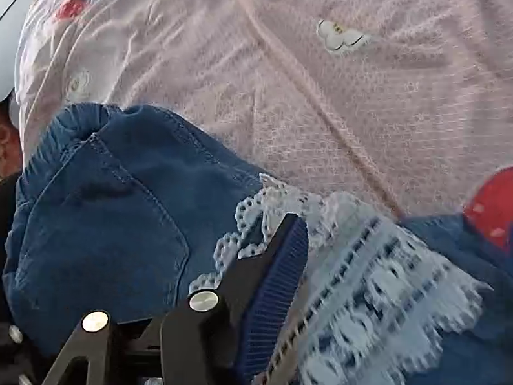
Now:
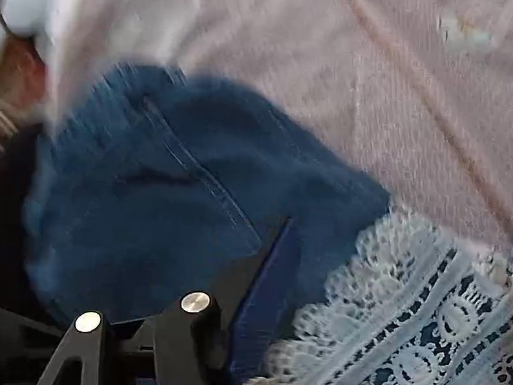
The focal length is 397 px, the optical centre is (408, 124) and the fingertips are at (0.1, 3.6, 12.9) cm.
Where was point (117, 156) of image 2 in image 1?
[70, 178]
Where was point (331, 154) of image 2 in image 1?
[234, 156]
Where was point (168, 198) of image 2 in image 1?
[112, 209]
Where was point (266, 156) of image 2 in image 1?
[180, 162]
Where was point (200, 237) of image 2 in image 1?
[140, 238]
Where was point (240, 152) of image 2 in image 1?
[161, 162]
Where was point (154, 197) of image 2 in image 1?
[101, 208]
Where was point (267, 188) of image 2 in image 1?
[183, 188]
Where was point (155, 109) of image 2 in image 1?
[97, 137]
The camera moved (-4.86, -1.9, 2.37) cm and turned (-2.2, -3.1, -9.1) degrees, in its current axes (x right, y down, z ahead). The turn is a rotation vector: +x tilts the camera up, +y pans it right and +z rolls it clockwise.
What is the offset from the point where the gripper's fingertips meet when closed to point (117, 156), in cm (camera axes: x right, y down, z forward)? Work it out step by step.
In image 1: (70, 178)
Lens distortion: too large to triangulate
Depth by eye ~ 14.4 cm
Right of the camera ~ -13.2 cm
Down from the camera ~ 1.4 cm
Offset = (right, down, depth) - fingertips = (-13.2, 1.4, 14.4) - (0.1, 3.6, 12.9) = (-13.3, -2.2, 1.5) cm
Between the fingers? no
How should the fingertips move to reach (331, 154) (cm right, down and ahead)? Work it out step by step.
In image 1: (234, 156)
Lens distortion: too large to triangulate
Depth by eye ~ 17.6 cm
Right of the camera = (x - centre x) * depth / focal length = (331 - 408) * 17.6 / 397 = -3.4 cm
Down from the camera = (y - centre y) * depth / focal length = (154 - 124) * 17.6 / 397 = 1.3 cm
Offset = (right, down, depth) - fingertips = (-3.4, 1.3, 17.6) - (0.1, 3.6, 12.9) = (-3.5, -2.3, 4.7) cm
Between the fingers? no
